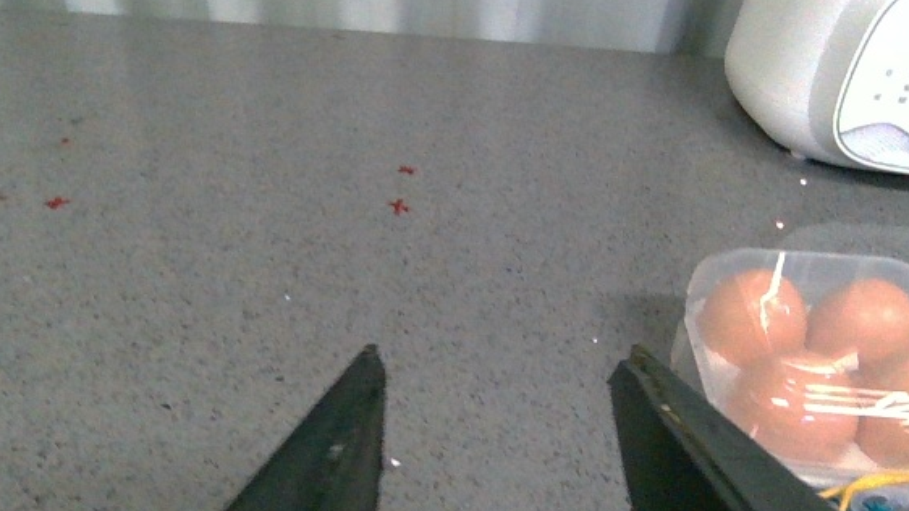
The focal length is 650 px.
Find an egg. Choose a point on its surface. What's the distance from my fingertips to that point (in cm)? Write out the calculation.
Where the fingertips would meet: pixel (492, 368), depth: about 10.2 cm
Egg: pixel (754, 312), depth: about 25.8 cm
Ahead = object depth - fingertip depth = 25.8 - 10.2 = 15.6 cm
Right of the fingertips: about 11.9 cm
Down from the fingertips: about 1.1 cm
Straight-line distance = sqrt(ahead^2 + right^2 + down^2) = sqrt(15.6^2 + 11.9^2 + 1.1^2) = 19.7 cm
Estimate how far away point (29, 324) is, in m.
0.303
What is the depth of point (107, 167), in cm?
42.7
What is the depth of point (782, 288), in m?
0.265
